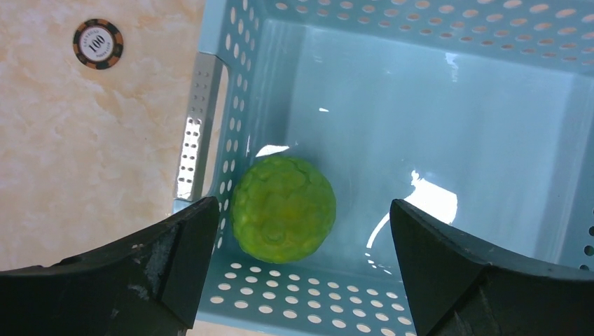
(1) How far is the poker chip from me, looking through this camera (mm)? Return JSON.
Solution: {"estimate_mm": 242}
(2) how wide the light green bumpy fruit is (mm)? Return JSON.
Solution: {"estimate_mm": 67}
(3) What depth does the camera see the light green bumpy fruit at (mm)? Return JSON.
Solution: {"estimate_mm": 186}
